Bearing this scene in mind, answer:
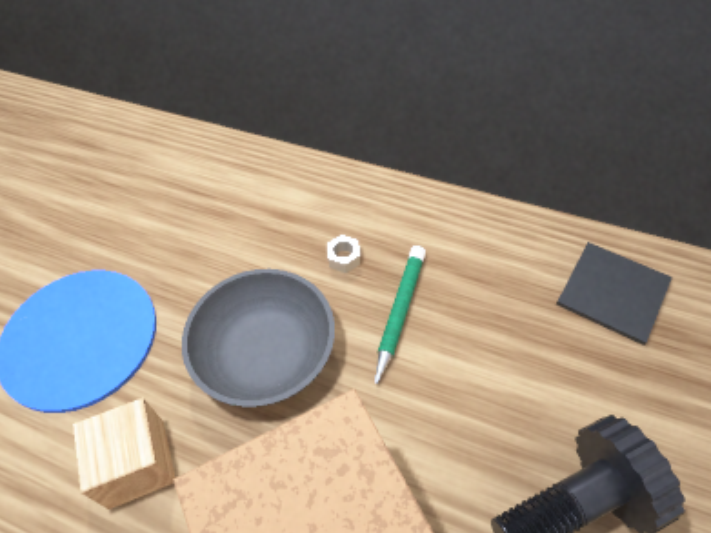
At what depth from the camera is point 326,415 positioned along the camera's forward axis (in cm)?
22.4

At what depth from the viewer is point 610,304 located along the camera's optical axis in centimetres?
32.9

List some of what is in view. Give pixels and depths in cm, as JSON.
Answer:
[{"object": "cube", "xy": [122, 453], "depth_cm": 26.0}, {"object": "box", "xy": [335, 504], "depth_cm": 20.6}, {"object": "bolt", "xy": [597, 492], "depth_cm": 24.5}, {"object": "nut", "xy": [344, 246], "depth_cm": 35.8}, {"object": "coaster", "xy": [75, 341], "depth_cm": 32.7}, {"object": "pen", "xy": [399, 310], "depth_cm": 32.6}]

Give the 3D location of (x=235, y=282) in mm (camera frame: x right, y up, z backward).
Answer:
(-68, -9, -325)

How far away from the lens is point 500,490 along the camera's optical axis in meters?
0.28

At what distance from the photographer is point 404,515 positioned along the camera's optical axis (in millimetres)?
203

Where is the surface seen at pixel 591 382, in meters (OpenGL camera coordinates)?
(0.124, -0.061, -0.307)

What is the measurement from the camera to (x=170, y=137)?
0.43 meters

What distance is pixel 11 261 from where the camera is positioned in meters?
0.37

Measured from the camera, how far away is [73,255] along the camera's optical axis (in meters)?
0.37

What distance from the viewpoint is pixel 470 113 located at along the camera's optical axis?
67.4 cm
